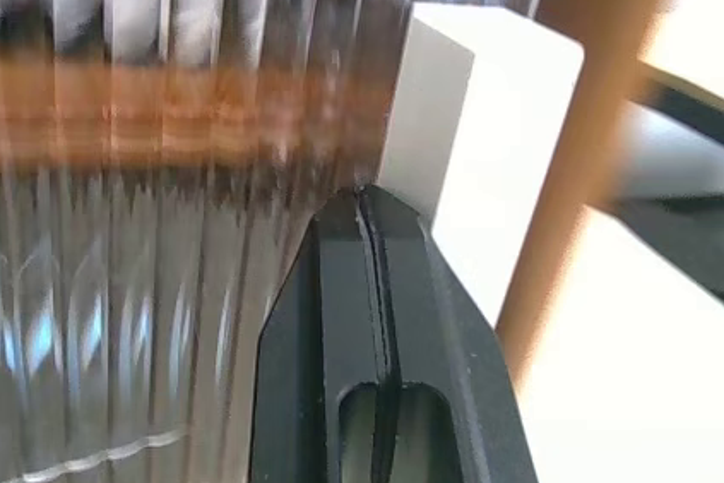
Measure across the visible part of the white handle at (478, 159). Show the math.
True size ≈ 2.3 cm
Edges: (387, 129), (542, 181)
Size in pixels = √((542 − 387)² + (181 − 129)²) = 163 px
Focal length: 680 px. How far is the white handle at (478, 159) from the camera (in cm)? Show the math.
Depth = focal length × true size / size in pixels = 680 × 2.3 / 163 = 9.6 cm
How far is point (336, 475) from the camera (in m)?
0.073
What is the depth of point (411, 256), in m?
0.084
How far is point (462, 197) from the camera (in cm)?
9.7
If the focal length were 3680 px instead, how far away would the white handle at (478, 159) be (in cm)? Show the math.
Depth = focal length × true size / size in pixels = 3680 × 2.3 / 163 = 51.9 cm
